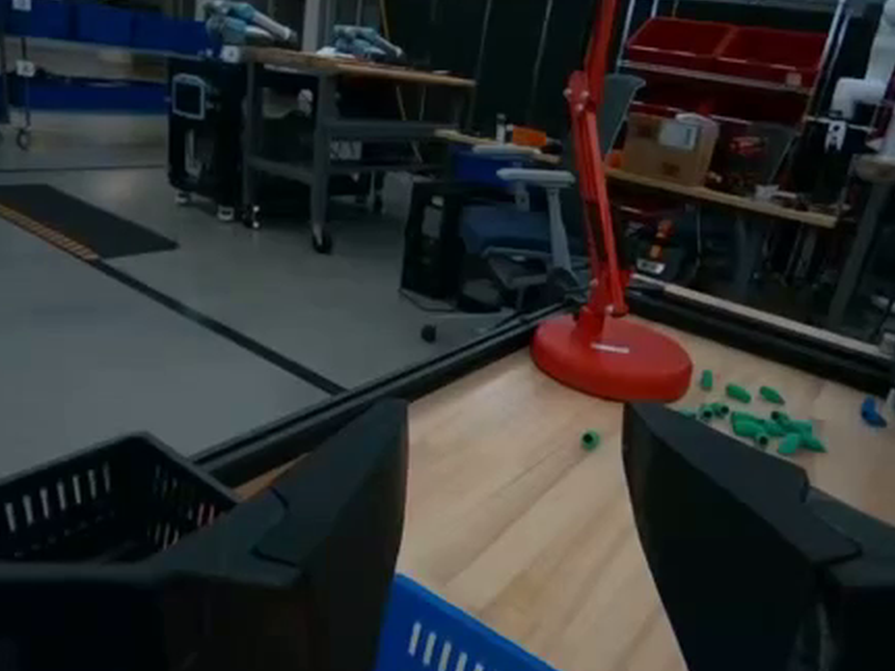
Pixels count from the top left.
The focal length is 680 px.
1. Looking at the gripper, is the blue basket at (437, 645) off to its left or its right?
left
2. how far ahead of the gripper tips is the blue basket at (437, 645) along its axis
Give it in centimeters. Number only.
8.9
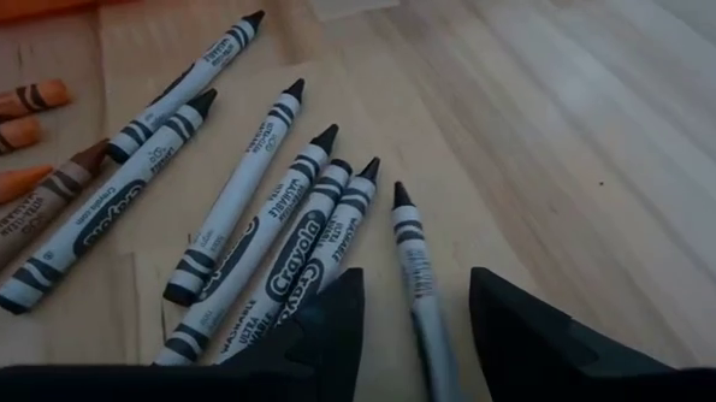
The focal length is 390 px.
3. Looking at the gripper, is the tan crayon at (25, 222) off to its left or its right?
left
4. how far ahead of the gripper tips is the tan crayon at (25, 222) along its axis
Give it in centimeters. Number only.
1.2
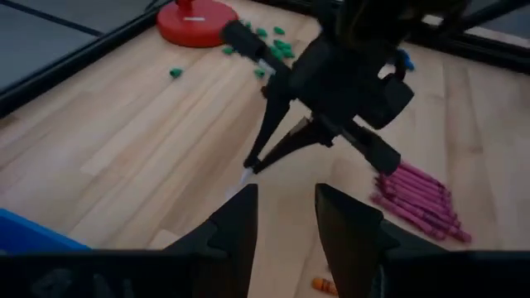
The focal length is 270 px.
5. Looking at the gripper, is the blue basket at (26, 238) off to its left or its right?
left
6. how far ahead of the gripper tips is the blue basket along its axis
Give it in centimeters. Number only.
6.5
